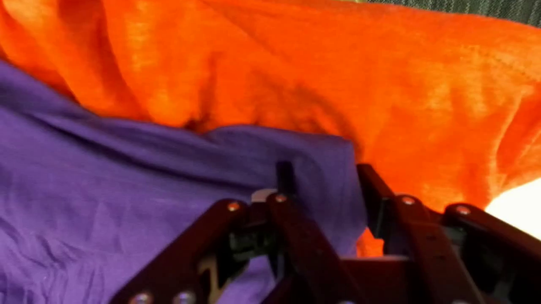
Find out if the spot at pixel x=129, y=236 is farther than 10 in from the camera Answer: No
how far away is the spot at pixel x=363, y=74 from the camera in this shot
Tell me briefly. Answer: It's roughly 5.2 in from the lens.
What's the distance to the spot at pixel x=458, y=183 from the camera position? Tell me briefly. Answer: Around 5.8 in.
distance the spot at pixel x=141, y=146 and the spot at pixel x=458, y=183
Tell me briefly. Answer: About 6.2 in apart.
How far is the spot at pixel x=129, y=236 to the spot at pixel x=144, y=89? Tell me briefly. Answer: Looks like 3.7 in.
